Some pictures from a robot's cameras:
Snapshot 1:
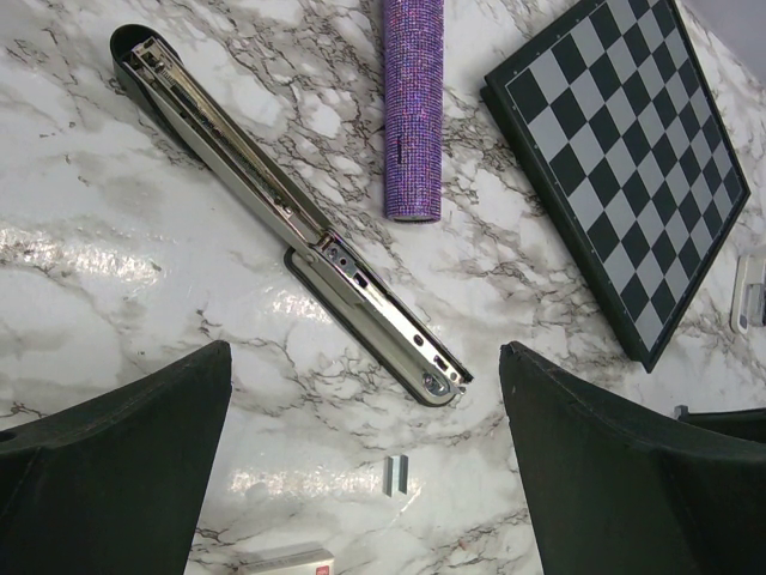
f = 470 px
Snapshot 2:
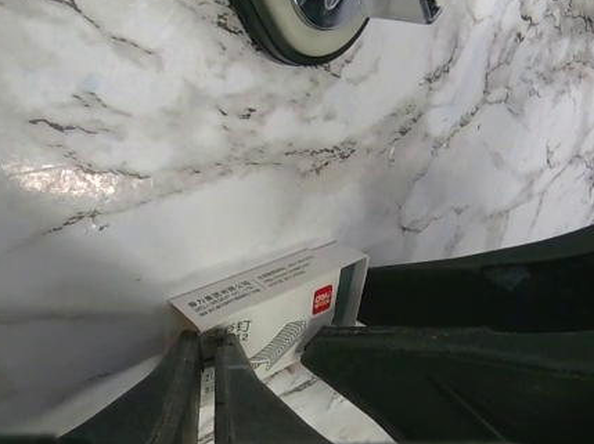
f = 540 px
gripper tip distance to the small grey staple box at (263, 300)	2 cm
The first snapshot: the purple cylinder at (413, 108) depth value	30 cm
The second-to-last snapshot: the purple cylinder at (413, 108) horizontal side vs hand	right
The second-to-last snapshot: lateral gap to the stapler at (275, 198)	left: 6 cm
